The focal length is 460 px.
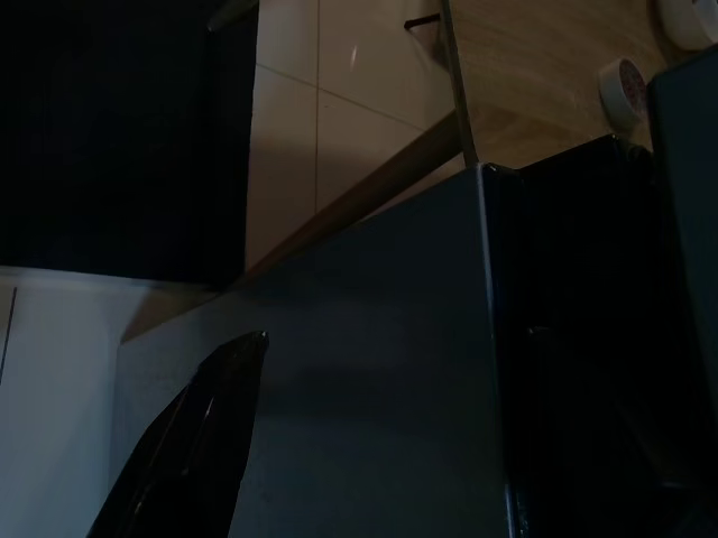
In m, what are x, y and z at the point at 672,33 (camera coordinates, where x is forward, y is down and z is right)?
(0.669, -0.336, 0.461)

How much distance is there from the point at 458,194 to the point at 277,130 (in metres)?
0.974

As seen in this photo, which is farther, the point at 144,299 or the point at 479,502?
the point at 144,299

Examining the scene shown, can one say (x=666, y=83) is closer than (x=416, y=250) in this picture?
Yes

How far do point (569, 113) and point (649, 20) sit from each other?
35.3 centimetres

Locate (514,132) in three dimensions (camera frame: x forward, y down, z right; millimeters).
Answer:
(383, -108, 130)

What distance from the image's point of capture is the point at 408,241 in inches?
5.71

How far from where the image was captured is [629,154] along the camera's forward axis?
0.109 metres

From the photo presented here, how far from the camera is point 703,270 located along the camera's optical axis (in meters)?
0.080

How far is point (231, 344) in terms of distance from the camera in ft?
0.344

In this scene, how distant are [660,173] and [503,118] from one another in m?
0.312

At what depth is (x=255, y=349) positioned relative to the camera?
106 mm

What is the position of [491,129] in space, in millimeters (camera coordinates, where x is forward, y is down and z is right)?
(364, -106, 105)

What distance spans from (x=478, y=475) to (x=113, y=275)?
83.7 centimetres

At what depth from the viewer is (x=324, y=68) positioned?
3.802 ft

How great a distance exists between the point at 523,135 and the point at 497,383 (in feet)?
1.093

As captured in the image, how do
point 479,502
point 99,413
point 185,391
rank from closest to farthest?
point 185,391, point 479,502, point 99,413

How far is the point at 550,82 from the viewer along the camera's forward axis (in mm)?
439

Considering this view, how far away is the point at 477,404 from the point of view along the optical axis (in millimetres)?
113

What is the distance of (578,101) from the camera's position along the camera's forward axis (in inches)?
18.37

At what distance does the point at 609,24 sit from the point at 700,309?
2.051ft

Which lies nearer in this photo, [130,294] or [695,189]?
[695,189]

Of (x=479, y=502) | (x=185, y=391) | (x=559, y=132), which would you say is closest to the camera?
(x=185, y=391)
